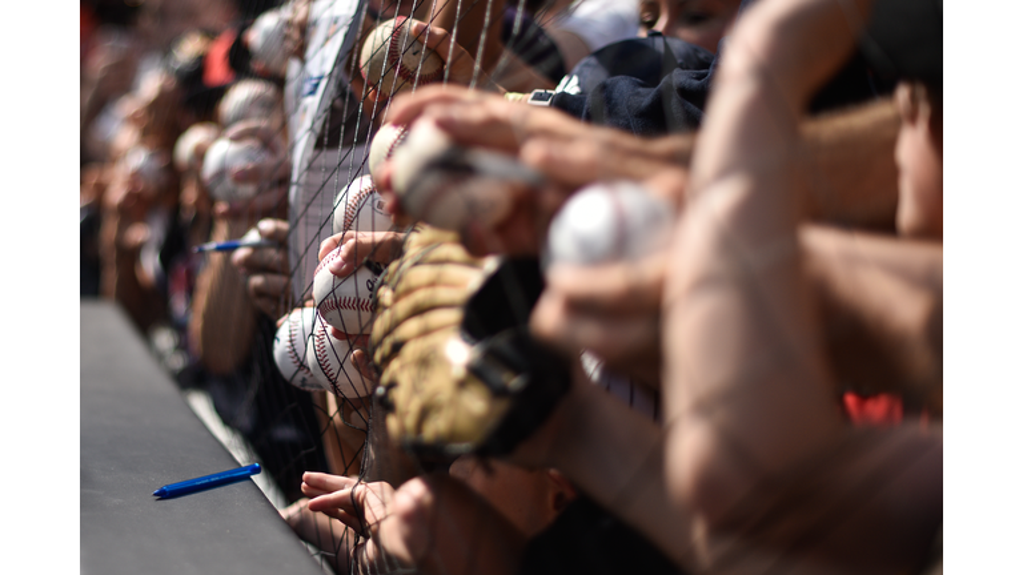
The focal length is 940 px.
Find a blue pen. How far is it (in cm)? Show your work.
Location: (207, 482)
Endpoints: (153, 494), (261, 467)
Size in the image = √((261 − 153)² + (494 − 467)²) = 111 px
Physical size ≈ 12.6 cm
Depth = focal length × physical size / size in the image = 940 × 12.6 / 111 = 106.7 cm
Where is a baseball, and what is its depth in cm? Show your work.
Location: (609, 224)
Endpoints: (548, 238), (674, 210)
Size in the image = √((674 − 548)² + (238 − 210)²) = 129 px
Physical size ≈ 8.0 cm
Depth = focal length × physical size / size in the image = 940 × 8.0 / 129 = 58.3 cm
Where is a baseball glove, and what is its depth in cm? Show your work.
Location: (460, 350)
Endpoints: (420, 225), (489, 454)
Size in the image = √((489 − 420)² + (454 − 225)²) = 239 px
Physical size ≈ 16.7 cm
Depth = focal length × physical size / size in the image = 940 × 16.7 / 239 = 65.7 cm
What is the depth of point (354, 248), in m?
0.957
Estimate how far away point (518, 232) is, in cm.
61.3
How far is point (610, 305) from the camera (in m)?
0.580
